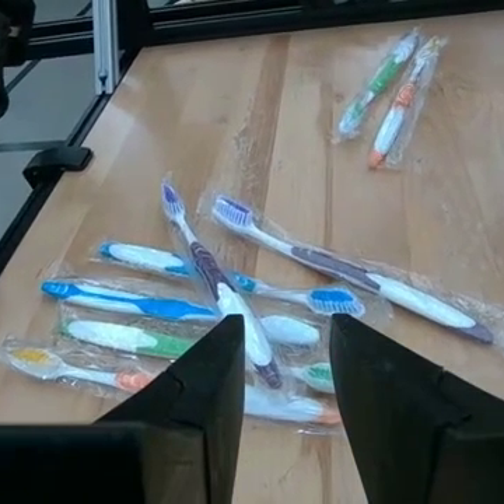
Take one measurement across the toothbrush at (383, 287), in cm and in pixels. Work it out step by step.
Real size ≈ 18.4 cm
Edges: (215, 206), (492, 341)
Apparent size = √((492 − 215)² + (341 − 206)²) = 308 px
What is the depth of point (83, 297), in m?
0.285
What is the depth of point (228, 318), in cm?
10.3
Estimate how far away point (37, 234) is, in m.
0.343
